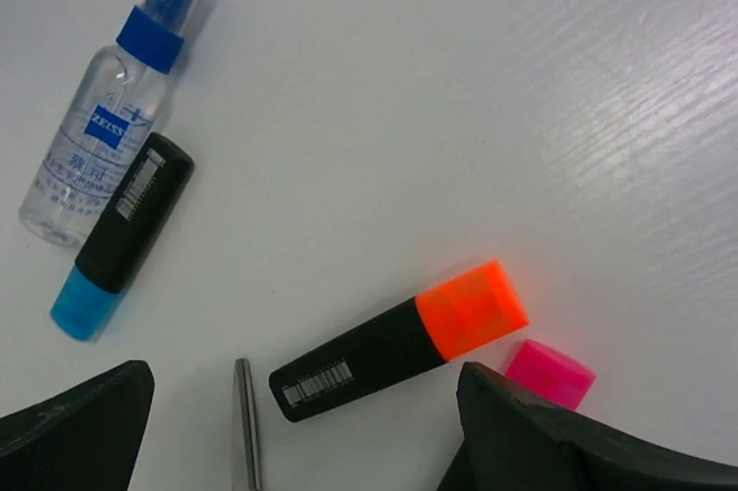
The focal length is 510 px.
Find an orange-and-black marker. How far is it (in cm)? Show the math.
Location: (397, 341)
Opposite edges: (277, 401), (514, 290)
Size in pixels = √((514 − 277)² + (401 − 290)²) = 262 px
Actual size ≈ 10.3 cm
Depth = focal length × actual size ÷ size in pixels = 510 × 10.3 ÷ 262 = 20.0 cm
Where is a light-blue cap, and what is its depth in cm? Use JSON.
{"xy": [87, 305], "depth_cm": 24.1}
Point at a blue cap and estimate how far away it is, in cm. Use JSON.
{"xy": [151, 39], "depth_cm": 19.8}
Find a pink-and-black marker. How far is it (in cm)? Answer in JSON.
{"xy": [548, 375], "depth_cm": 17.2}
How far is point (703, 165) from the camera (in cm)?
15.8
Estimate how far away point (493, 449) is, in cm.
12.0
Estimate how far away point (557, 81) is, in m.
0.169
